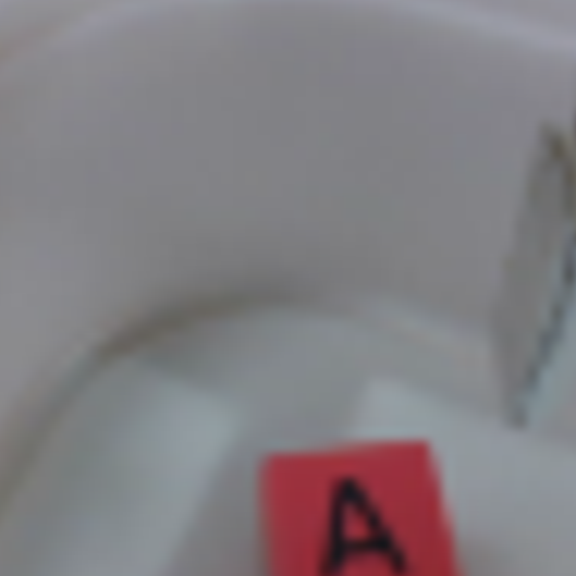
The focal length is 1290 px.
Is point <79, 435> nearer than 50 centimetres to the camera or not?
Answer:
Yes.
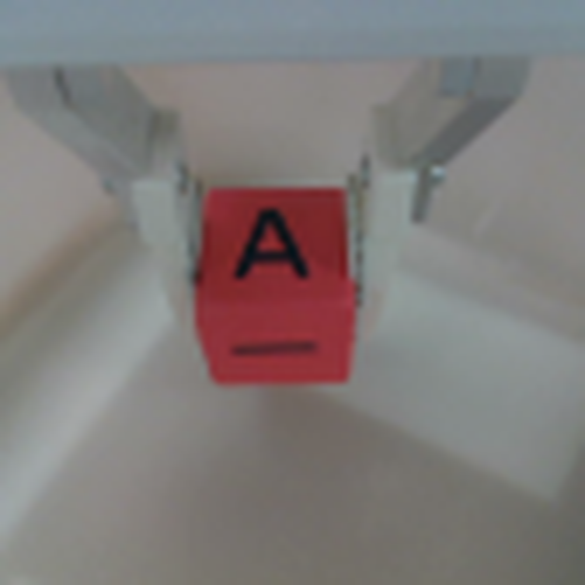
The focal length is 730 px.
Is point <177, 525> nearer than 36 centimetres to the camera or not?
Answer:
Yes.
